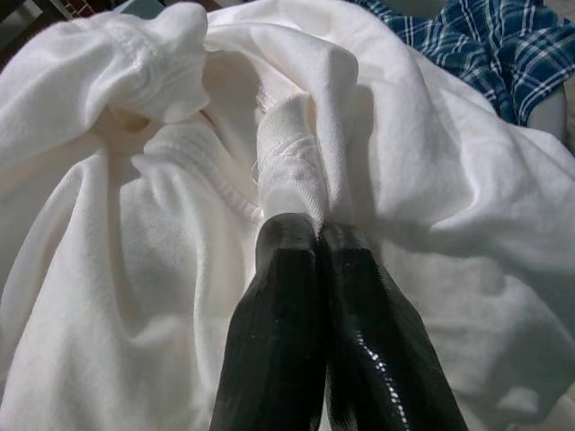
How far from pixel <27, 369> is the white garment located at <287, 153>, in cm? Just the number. 9.4
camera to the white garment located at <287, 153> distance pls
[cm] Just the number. 11.1
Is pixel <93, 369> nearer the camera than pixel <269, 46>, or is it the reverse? pixel <93, 369>
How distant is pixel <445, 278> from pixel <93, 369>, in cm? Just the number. 10.4
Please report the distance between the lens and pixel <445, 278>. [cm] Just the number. 11.3
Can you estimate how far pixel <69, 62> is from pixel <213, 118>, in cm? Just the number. 5.5
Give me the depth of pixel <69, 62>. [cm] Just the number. 13.1
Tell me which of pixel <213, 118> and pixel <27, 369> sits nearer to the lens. pixel <27, 369>
